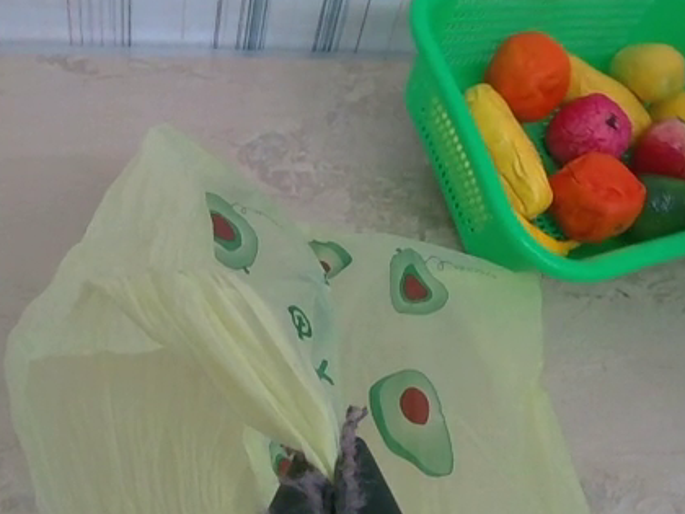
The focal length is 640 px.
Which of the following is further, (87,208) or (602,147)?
(602,147)

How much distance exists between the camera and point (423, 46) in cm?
46.2

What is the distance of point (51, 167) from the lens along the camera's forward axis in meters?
0.478

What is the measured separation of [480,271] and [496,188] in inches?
2.27

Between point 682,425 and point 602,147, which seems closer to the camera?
point 682,425

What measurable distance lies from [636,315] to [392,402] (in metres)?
0.281

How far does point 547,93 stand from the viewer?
1.814 ft

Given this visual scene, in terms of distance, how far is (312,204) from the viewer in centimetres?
52.2

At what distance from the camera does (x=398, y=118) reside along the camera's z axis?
626 mm

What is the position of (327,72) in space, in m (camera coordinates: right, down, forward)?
(-0.016, -0.189, 0.648)

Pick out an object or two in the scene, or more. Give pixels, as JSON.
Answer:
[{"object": "bag", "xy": [181, 416]}]

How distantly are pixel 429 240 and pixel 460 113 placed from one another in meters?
0.117

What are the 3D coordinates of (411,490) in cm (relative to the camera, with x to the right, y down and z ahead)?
(3.5, 11.7, 32.2)

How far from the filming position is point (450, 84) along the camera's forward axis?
0.454 metres

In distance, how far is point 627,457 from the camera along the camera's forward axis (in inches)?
17.35

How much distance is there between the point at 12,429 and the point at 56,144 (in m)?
0.239

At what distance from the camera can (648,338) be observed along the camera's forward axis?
20.39 inches

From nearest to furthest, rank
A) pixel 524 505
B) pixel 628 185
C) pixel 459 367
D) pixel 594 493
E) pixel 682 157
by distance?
pixel 524 505, pixel 459 367, pixel 594 493, pixel 628 185, pixel 682 157
